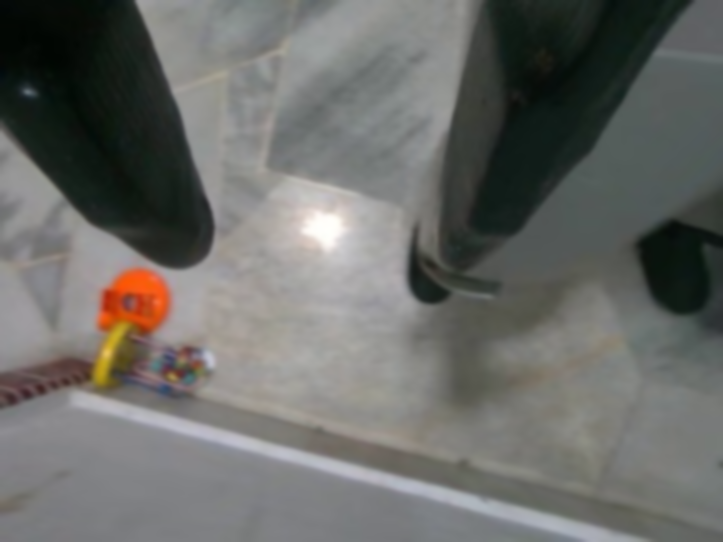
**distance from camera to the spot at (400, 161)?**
633mm

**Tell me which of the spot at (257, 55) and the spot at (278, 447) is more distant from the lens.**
the spot at (257, 55)

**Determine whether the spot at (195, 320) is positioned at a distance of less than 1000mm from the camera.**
yes

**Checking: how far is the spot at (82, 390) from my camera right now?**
563mm

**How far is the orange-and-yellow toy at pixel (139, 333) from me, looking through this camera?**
625mm

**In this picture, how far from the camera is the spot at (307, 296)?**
635mm

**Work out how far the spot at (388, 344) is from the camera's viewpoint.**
628mm

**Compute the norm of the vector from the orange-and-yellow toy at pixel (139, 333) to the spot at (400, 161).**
428mm

